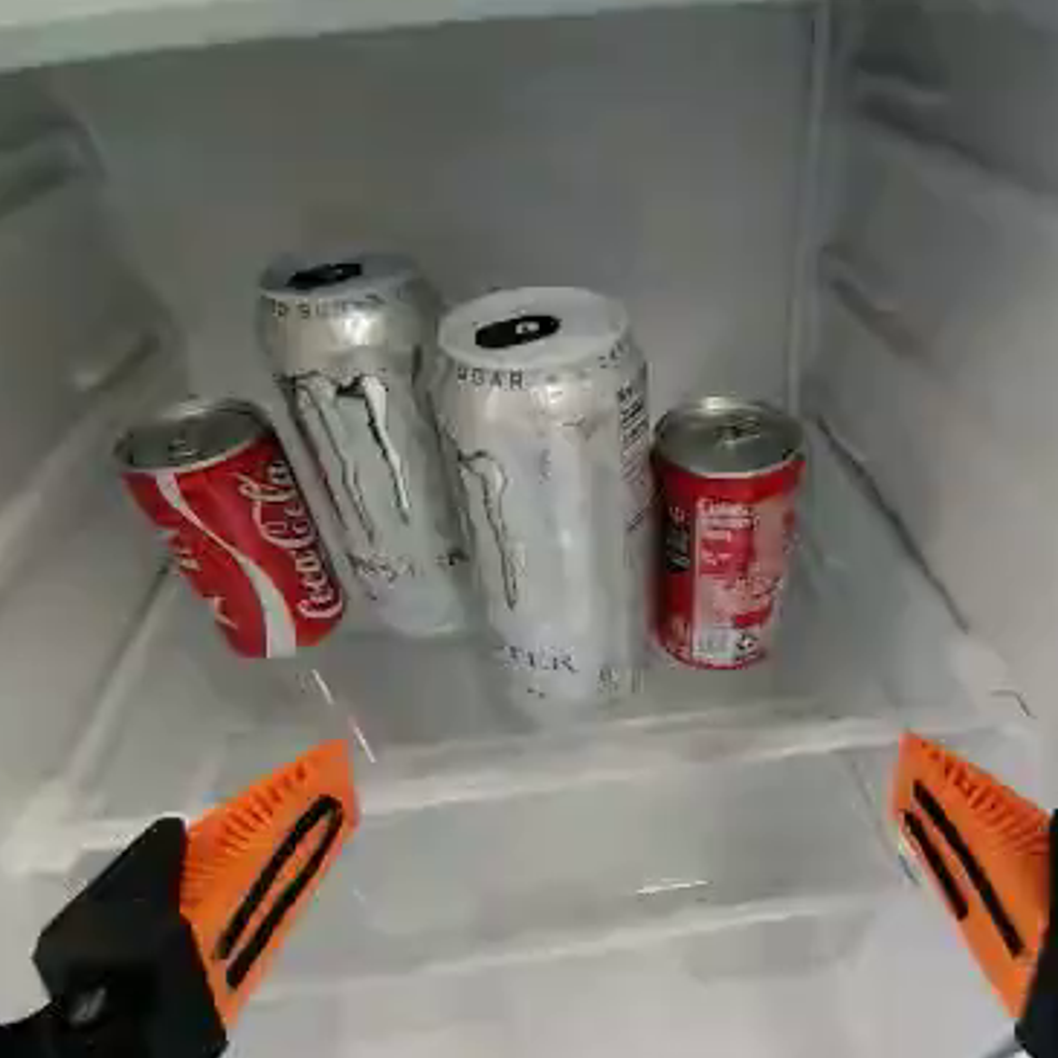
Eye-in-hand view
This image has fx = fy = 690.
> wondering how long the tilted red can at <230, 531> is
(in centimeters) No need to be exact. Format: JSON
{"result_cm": 11}
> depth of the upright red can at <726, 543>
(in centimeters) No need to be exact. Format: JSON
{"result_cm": 26}
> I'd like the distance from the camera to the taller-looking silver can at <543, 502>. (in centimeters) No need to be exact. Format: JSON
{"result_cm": 21}
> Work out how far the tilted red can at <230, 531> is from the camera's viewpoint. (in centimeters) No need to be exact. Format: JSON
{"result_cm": 27}
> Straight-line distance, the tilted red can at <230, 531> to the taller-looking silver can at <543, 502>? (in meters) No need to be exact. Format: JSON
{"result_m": 0.15}
